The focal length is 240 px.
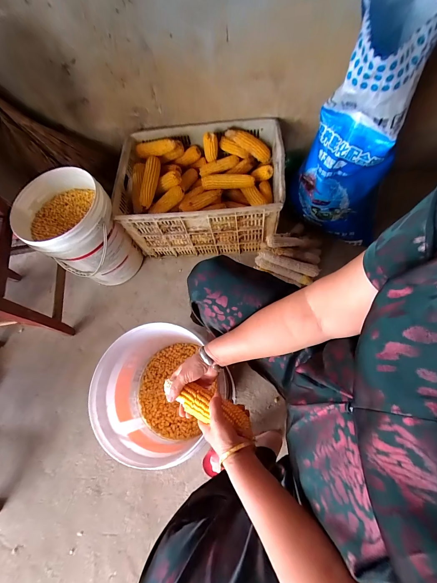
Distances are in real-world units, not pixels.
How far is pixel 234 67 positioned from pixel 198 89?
15.2 cm

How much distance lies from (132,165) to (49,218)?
1.191 feet

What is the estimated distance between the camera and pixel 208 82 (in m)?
0.788

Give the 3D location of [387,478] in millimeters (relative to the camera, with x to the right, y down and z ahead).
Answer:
(125, 139, 181)

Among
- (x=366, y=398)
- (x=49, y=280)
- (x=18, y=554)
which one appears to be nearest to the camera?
(x=366, y=398)

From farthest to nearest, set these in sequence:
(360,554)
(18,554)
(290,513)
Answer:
(18,554)
(290,513)
(360,554)

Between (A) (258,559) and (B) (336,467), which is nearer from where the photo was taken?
(B) (336,467)

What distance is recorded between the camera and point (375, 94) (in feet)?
1.581

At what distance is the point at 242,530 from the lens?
426 millimetres

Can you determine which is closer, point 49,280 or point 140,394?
point 140,394

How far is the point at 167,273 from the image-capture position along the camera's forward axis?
1.053 m

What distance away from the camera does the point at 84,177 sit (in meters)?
0.803

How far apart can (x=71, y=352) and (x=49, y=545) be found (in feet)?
1.893

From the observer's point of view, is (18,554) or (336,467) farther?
(18,554)

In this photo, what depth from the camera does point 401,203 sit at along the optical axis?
1.129m

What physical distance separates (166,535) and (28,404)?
73.6 centimetres

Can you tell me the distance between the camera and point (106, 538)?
0.735 meters

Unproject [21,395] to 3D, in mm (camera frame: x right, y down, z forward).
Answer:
(-728, 382, 899)

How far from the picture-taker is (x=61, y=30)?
0.674 meters

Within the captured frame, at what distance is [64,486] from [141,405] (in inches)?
15.42

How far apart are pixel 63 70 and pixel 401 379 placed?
1132mm

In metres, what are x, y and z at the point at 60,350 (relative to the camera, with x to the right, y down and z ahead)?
(-0.624, 0.232, 0.961)

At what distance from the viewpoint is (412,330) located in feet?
0.640
